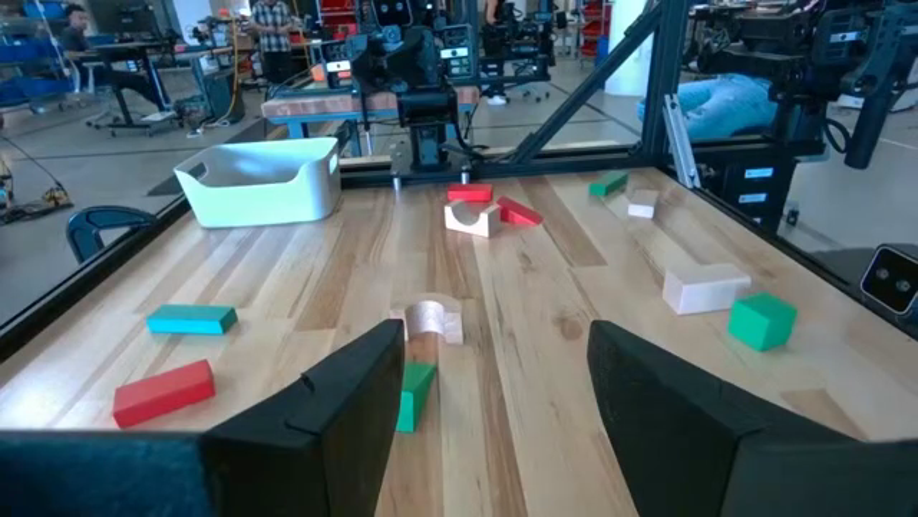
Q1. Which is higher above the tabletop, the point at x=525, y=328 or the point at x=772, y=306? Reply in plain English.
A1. It's the point at x=772, y=306.

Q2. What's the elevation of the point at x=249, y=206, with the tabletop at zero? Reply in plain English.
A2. It's 0.026 m up.

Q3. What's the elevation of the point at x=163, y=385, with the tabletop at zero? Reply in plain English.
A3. It's 0.016 m up.

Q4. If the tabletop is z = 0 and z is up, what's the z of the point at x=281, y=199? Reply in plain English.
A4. Its height is 0.033 m.

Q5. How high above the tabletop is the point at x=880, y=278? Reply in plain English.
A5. Its height is 0.031 m.

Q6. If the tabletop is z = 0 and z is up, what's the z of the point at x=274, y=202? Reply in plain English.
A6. It's 0.028 m up.

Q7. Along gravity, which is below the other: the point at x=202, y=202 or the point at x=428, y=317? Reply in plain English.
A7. The point at x=428, y=317 is lower.

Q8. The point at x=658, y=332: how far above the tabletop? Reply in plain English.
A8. It's 0.000 m up.

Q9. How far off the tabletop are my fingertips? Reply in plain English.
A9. I'd estimate 0.171 m.

